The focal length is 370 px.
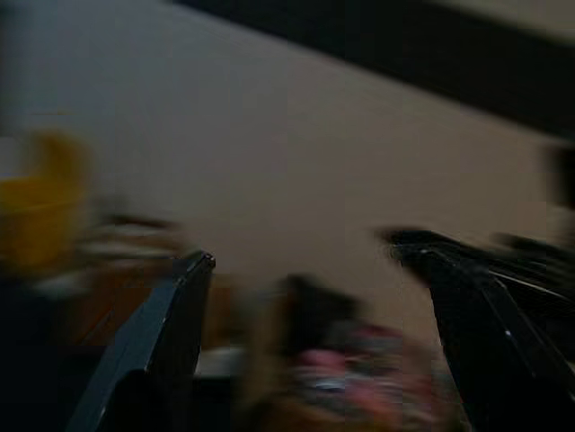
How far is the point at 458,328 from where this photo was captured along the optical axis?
3.52 inches

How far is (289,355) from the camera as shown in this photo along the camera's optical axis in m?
0.945

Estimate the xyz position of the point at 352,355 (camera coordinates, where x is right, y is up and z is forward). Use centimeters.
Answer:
(15.2, -36.3, 94.3)

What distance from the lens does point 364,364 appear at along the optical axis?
3.051 feet

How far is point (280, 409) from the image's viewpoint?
81.1 centimetres

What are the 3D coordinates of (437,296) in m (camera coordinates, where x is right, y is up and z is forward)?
(0.040, -0.023, 0.101)

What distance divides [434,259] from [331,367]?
871mm

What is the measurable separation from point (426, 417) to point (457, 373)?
934mm

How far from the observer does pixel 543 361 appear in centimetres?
6.6

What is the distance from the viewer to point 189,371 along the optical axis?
82 millimetres

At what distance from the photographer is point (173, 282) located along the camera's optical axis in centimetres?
8.5

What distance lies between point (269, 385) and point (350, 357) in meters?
0.217

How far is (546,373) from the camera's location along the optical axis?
0.064m

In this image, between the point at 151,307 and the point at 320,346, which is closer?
the point at 151,307

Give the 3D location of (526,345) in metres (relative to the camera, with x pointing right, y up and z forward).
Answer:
(0.044, -0.024, 0.069)

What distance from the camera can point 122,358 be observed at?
66 millimetres

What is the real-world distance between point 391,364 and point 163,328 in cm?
99.4
